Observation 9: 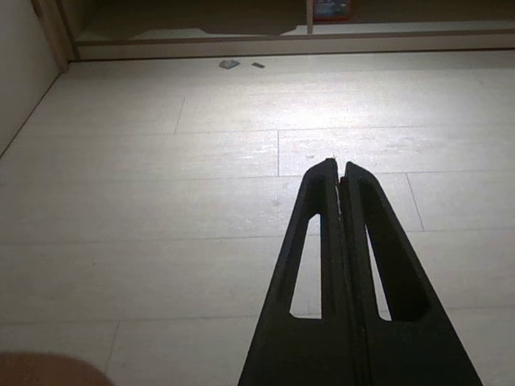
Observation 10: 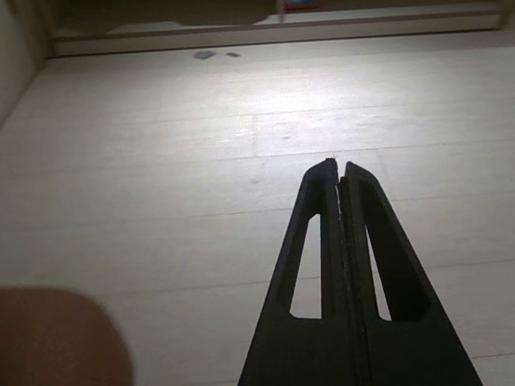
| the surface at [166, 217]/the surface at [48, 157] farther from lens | the surface at [48, 157] |
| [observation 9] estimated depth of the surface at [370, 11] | 1.7 m |
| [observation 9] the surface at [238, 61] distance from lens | 1.6 m |
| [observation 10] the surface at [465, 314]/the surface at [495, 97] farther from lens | the surface at [495, 97] |
